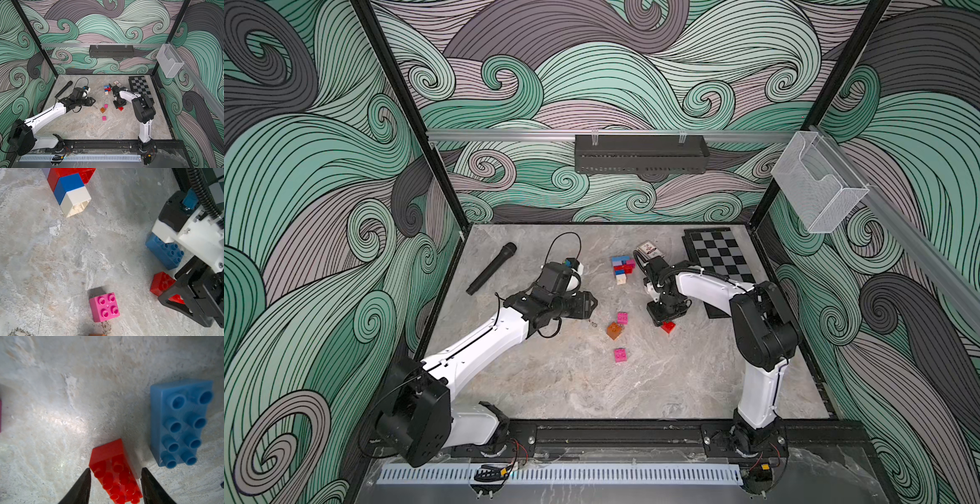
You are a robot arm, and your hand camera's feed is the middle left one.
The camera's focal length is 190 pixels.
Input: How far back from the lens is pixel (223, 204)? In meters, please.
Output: 0.441 metres
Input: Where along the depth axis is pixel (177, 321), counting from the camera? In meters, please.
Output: 0.334 metres
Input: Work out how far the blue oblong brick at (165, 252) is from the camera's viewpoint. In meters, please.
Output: 0.340 metres
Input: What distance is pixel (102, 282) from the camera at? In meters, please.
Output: 0.280 metres
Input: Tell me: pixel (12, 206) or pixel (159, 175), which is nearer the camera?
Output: Pixel (12, 206)
